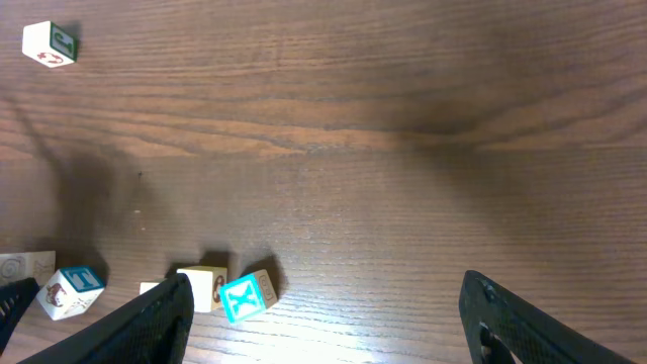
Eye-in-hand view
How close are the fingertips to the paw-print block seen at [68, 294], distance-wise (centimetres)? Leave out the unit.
28.0
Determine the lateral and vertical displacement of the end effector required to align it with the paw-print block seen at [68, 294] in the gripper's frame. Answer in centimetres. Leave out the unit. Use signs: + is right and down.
(-21.1, 12.7)
